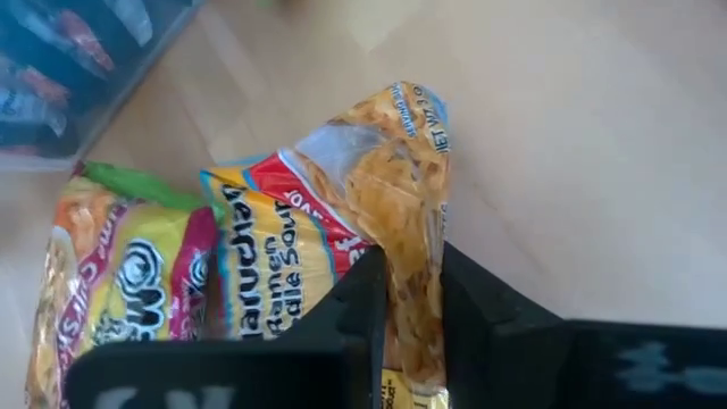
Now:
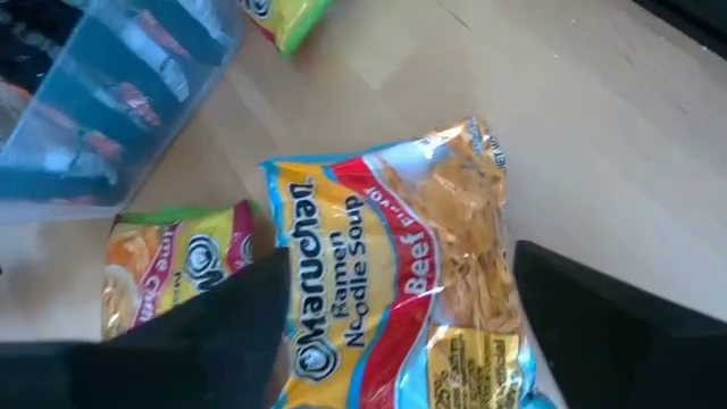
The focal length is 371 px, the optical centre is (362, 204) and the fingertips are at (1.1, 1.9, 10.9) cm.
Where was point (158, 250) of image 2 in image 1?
[100, 232]
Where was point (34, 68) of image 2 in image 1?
out of view
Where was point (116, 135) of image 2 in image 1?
[59, 77]
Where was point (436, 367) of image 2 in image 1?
out of view
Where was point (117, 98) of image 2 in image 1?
[59, 30]
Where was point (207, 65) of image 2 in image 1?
[174, 3]
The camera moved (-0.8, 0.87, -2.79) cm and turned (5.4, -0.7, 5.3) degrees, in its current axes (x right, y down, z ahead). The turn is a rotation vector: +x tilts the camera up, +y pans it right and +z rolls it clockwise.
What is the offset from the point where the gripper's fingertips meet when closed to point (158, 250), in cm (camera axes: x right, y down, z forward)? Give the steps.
Match in image 1: (100, 232)
Lens distortion: small
Without the rotation = (100, 232) rotated by (-5.4, 0.7, -5.3) degrees = (108, 291)
Parallax in x = 108 - 158 = -50 px
Pixels from centre = 108 - 362 = -254 px
Depth = (focal length * move right - pixels from centre * move ahead) / parallax = (371 * (-0.8) - (-254) * (-2.79)) / (-50) = (-296.8 - 708.66) / (-50) = -1005.46 / (-50) = 20.1 cm
Right of the camera = (x - centre x) * depth / focal length = (158 - 362) * 20.1 / 371 = -11.1 cm
Down from the camera = (y - centre y) * depth / focal length = (250 - 204) * 20.1 / 371 = 2.5 cm
Offset = (right, down, depth) - fingertips = (-11.1, 2.5, 20.1) - (1.1, 1.9, 10.9) = (-12.2, 0.6, 9.2) cm
Is that point where the fingertips would close? no
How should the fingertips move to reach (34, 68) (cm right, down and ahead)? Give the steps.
Match in image 1: out of view, so can't triangulate
Estimated depth: about 18.3 cm
Right of the camera: about -16.4 cm
Down from the camera: about -6.8 cm
Offset = (right, down, depth) - fingertips = (-16.4, -6.8, 18.3) - (1.1, 1.9, 10.9) = (-17.5, -8.7, 7.4) cm
Is that point where the fingertips would close? no
